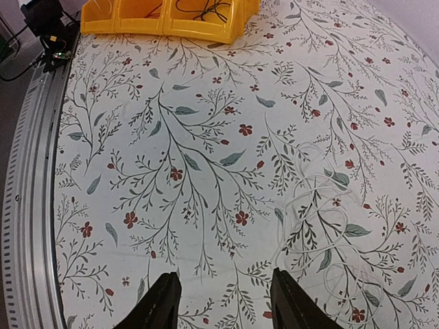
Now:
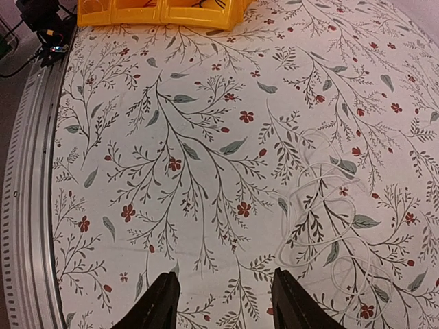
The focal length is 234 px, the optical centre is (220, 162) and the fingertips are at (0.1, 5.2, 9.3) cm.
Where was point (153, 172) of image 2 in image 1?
[156, 181]
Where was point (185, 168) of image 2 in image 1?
[186, 178]
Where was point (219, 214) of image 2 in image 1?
[218, 222]
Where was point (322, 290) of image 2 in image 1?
[315, 295]
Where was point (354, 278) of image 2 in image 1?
[346, 284]
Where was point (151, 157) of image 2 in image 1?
[154, 166]
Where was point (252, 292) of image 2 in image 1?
[249, 296]
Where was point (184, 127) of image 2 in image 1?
[186, 139]
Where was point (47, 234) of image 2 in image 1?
[49, 239]
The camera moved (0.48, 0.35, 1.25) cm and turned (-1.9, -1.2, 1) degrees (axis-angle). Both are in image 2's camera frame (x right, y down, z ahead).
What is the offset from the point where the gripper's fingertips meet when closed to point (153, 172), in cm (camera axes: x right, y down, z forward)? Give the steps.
Same point in image 1: (156, 181)
Lens distortion: small
Corrected for the turn = (156, 181) rotated by (1.9, 1.2, -1) degrees = (162, 174)
Shift in x = 162 - 153 = 9 px, too small to triangulate
Depth by eye ≈ 24.8 cm
Right of the camera = (x - centre x) · depth / focal length = (153 - 220) · 24.8 / 234 = -7.1 cm
Down from the camera = (y - centre y) · depth / focal length = (172 - 162) · 24.8 / 234 = 1.1 cm
Offset = (right, down, depth) - fingertips = (-7.1, 1.1, 24.8) - (0.1, 5.2, 9.3) = (-7.2, -4.1, 15.5) cm
If I closed now, would that point be between the fingertips? no
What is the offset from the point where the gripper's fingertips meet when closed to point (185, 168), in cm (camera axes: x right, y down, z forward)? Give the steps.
Same point in image 1: (186, 178)
Lens distortion: small
Corrected for the turn = (186, 178) rotated by (1.9, 1.2, -1) degrees = (191, 171)
Shift in x = 191 - 185 = 6 px, too small to triangulate
Depth by eye ≈ 24.5 cm
Right of the camera = (x - centre x) · depth / focal length = (185 - 220) · 24.5 / 234 = -3.7 cm
Down from the camera = (y - centre y) · depth / focal length = (168 - 162) · 24.5 / 234 = 0.6 cm
Offset = (right, down, depth) - fingertips = (-3.7, 0.6, 24.5) - (0.1, 5.2, 9.3) = (-3.8, -4.6, 15.2) cm
If I closed now, would that point be between the fingertips? no
